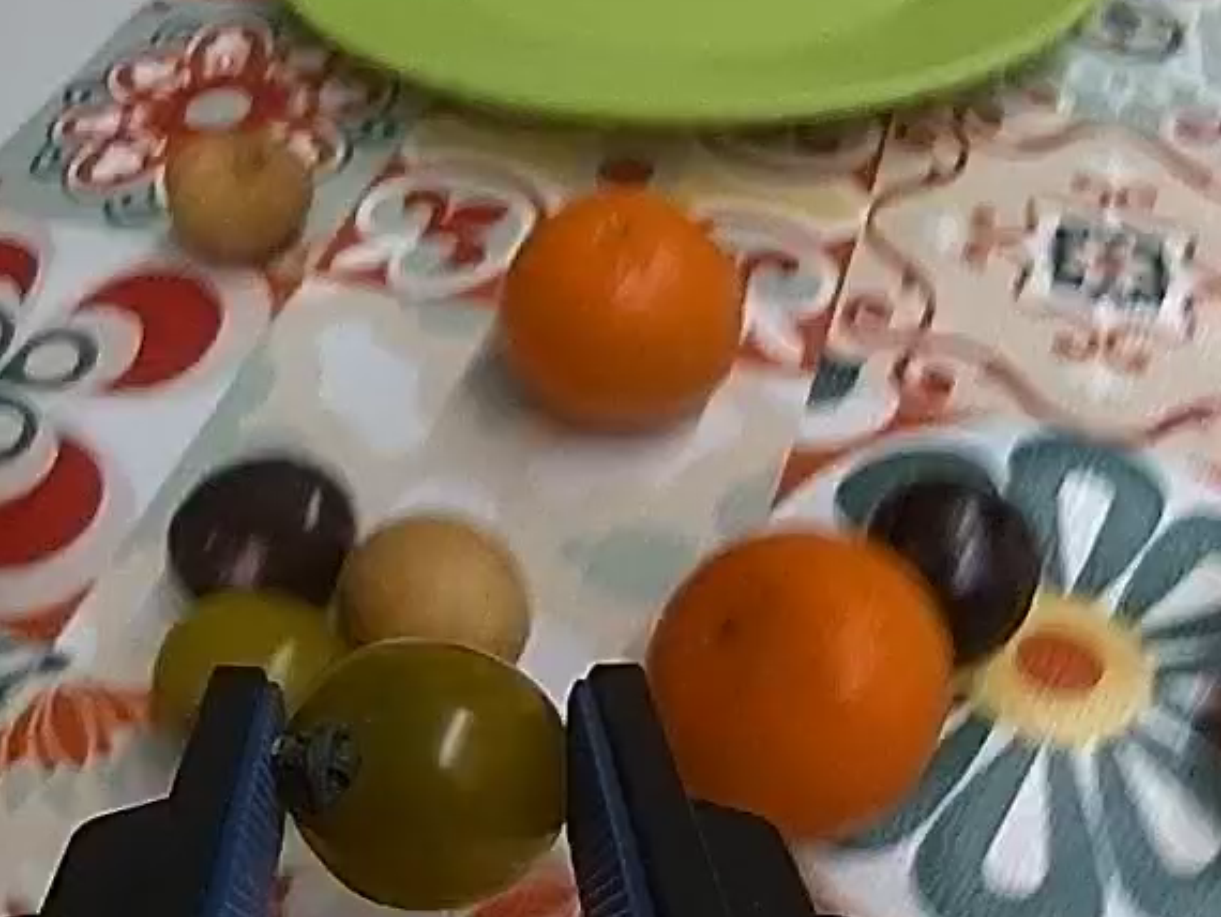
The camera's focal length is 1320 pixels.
Before grasping, the arm should get the orange at [804, 654] into the image centre. Should the camera yaw left or right? Answer: right
If you number the objects in this photo along a horizontal line so that the olive fruit at [423, 780] gets a smaller number than the orange at [804, 654], do you start counting from the right or left? Answer: left
